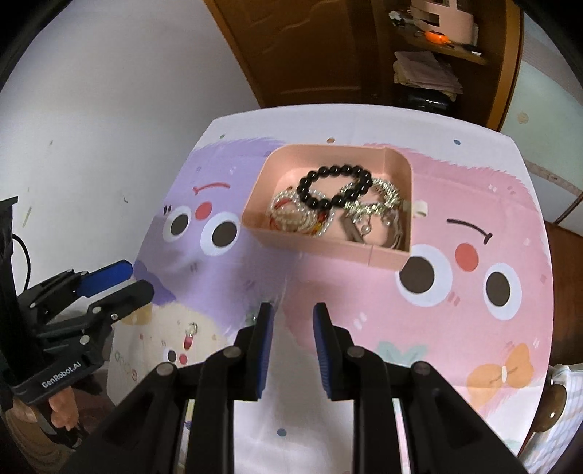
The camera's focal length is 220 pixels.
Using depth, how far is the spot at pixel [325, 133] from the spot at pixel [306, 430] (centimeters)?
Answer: 39.8
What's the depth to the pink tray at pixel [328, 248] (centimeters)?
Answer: 21.5
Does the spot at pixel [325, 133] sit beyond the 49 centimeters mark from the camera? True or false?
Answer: False
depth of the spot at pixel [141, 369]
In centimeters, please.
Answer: 24.7
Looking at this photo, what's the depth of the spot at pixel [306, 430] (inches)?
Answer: 6.8
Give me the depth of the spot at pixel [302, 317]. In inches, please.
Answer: 8.8
